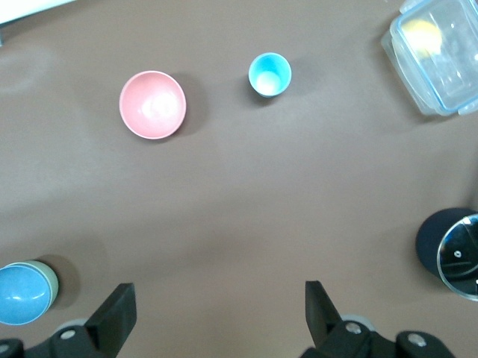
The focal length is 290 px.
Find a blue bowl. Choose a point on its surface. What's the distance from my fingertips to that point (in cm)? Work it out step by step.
Where the fingertips would meet: at (221, 285), depth ≈ 16.4 cm
Blue bowl: at (25, 292), depth ≈ 65.4 cm
Ahead = object depth − fingertip depth = 65.4 − 16.4 = 49.0 cm
Right of the fingertips ≈ -48.1 cm
Down from the fingertips ≈ 19.8 cm
Distance = √(ahead² + right² + down²) = √(49.0² + (-48.1)² + 19.8²) = 71.5 cm
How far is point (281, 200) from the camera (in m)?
0.63
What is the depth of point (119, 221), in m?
0.66
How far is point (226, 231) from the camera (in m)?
0.65
